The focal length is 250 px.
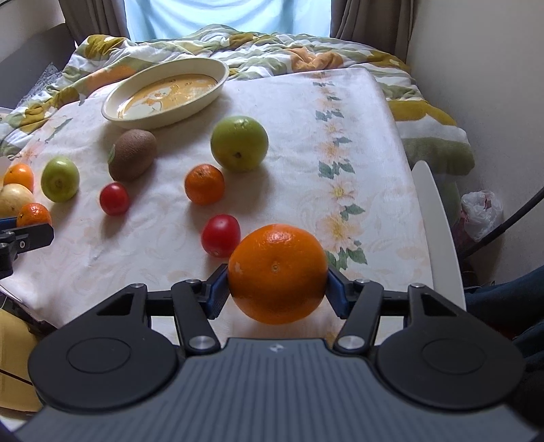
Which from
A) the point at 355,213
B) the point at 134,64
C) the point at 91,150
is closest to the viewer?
the point at 355,213

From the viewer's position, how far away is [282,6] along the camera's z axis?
1.121 meters

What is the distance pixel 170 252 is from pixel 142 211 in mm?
57

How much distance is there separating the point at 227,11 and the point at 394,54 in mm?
992

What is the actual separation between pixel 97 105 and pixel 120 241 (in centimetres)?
33.3

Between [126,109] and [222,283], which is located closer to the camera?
[222,283]

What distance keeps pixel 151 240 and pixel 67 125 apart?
353 millimetres

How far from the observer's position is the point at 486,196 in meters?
0.532

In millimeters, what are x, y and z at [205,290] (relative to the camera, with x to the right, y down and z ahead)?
(-28, 33, 97)

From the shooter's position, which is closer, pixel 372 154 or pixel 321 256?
pixel 321 256

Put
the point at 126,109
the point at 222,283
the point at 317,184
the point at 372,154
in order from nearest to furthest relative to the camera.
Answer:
the point at 222,283 < the point at 317,184 < the point at 372,154 < the point at 126,109

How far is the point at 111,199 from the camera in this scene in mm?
196

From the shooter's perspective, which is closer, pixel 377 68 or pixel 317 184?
pixel 317 184

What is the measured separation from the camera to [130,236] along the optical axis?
197 mm

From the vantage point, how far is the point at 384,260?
0.585 feet

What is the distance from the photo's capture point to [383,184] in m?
0.223

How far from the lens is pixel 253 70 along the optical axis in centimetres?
65.6

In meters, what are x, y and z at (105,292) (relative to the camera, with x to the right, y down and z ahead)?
(-0.138, 0.068, 0.164)

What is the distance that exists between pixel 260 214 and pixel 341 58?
0.850 m

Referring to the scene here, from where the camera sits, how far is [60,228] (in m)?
0.200

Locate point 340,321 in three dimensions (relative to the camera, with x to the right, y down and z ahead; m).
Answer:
(0.044, 0.075, 0.154)

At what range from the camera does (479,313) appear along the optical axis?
25.5 centimetres

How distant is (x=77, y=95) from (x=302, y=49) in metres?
0.945
